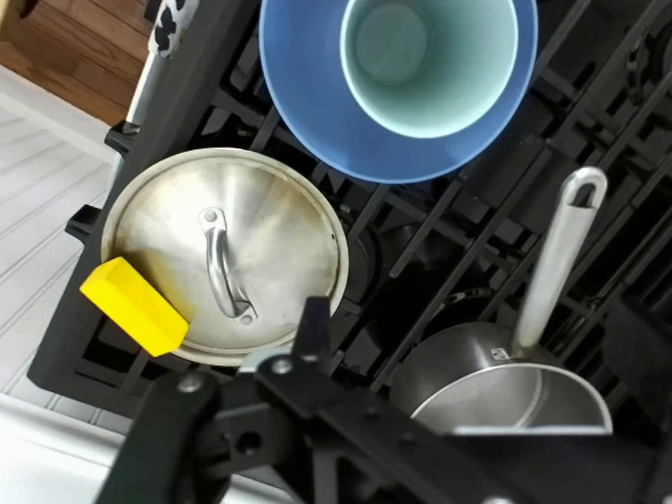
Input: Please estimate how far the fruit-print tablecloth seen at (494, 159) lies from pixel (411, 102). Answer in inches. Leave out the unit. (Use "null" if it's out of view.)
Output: null
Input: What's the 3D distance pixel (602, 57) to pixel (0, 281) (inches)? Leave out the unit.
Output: 28
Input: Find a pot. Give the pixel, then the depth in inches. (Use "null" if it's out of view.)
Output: (460, 364), 16 inches
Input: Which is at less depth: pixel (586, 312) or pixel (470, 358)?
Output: pixel (470, 358)
